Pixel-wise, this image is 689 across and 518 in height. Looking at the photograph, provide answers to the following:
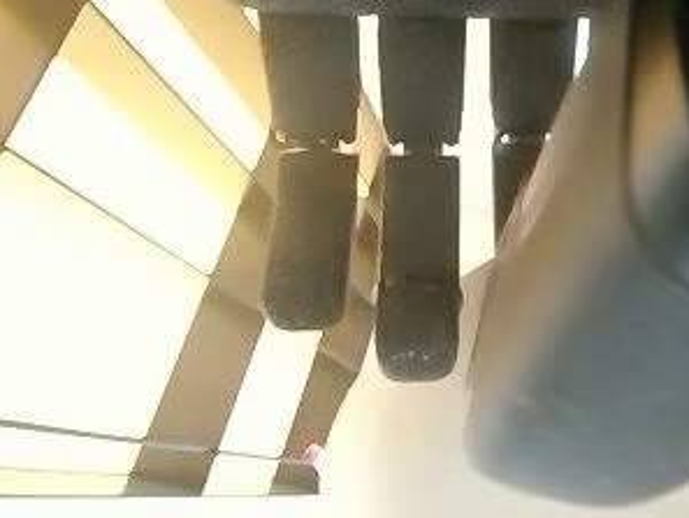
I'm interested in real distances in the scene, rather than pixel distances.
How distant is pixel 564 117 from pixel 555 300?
0.02 m

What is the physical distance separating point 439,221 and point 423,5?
60 millimetres

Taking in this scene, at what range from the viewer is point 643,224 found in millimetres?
57

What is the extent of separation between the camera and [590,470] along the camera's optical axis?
0.318ft

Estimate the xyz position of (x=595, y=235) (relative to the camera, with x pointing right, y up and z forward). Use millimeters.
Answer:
(24, 2, 65)

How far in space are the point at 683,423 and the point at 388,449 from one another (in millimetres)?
76

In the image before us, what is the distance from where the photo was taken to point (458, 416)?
0.442 ft

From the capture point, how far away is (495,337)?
10.6cm

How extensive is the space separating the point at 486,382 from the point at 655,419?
36mm

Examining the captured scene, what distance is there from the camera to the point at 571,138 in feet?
0.23

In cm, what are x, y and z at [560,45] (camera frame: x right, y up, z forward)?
(3.8, 3.9, 12.1)

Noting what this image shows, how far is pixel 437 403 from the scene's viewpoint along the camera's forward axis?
5.43 inches

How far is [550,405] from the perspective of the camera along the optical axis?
91 mm

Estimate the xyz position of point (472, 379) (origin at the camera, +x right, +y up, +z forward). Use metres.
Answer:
(0.023, -0.022, 0.127)

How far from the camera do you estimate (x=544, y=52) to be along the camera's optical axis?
122mm

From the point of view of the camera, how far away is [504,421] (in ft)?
0.35
